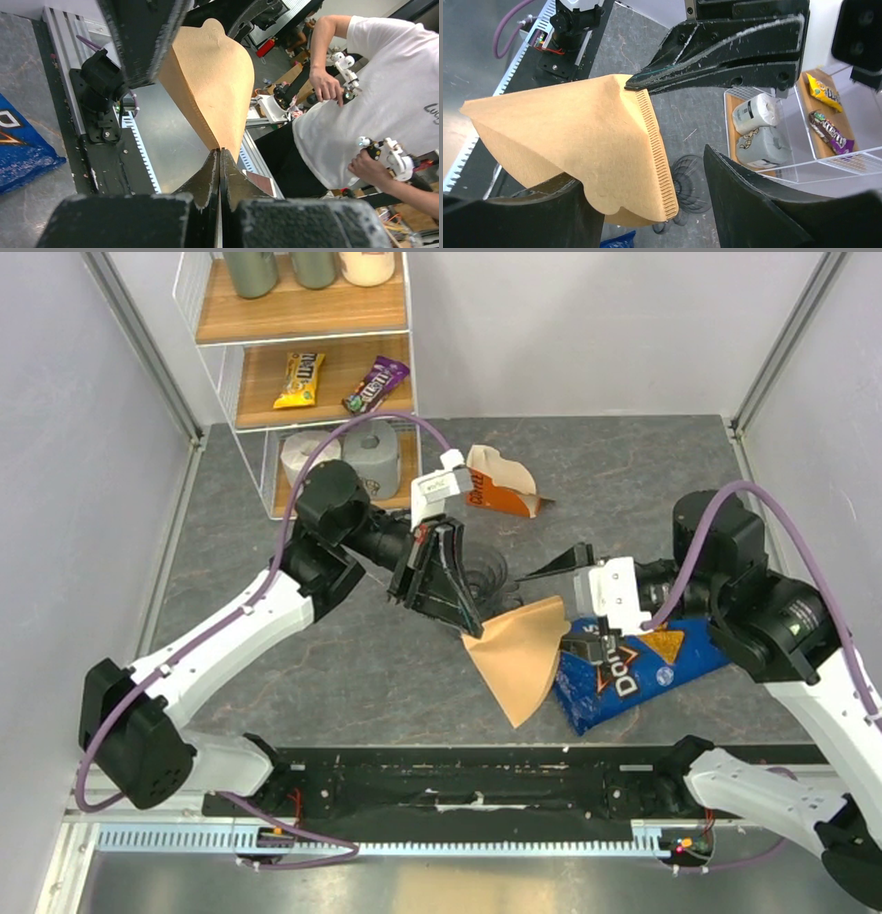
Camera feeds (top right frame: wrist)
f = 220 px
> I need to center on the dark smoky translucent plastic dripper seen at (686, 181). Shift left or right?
right
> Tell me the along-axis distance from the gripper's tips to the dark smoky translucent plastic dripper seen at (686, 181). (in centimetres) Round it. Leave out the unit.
11
